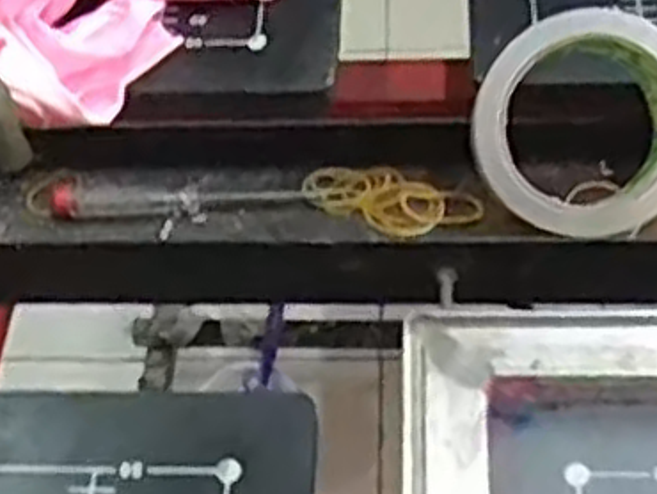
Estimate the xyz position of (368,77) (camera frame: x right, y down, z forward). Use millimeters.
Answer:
(25, -105, 714)

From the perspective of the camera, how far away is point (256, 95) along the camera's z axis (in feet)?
2.106

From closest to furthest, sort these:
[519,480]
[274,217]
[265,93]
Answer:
[519,480], [274,217], [265,93]

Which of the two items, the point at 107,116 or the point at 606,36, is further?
the point at 107,116

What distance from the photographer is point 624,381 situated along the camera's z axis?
1.578 feet

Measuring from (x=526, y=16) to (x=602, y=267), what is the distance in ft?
0.623

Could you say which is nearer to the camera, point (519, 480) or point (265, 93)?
point (519, 480)

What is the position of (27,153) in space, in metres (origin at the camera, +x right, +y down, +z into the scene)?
(-0.156, -0.048, 0.587)

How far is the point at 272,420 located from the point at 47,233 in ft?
0.543

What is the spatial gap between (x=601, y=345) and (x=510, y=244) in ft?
0.212

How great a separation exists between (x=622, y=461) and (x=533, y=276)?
0.097m

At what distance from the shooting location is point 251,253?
0.538 m

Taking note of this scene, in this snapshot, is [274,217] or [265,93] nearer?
[274,217]

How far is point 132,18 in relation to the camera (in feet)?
2.202

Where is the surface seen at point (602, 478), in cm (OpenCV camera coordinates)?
(11.7, 9.9, 47.7)

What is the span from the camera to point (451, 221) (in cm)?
57.3

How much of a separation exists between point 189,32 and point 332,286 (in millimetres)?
213

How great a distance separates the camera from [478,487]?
0.455 metres

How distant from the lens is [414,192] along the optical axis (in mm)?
580

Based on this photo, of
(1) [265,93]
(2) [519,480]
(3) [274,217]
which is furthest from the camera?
(1) [265,93]

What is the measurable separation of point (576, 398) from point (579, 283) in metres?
0.064

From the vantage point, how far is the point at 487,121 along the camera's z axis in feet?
1.710

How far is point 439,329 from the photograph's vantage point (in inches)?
19.80
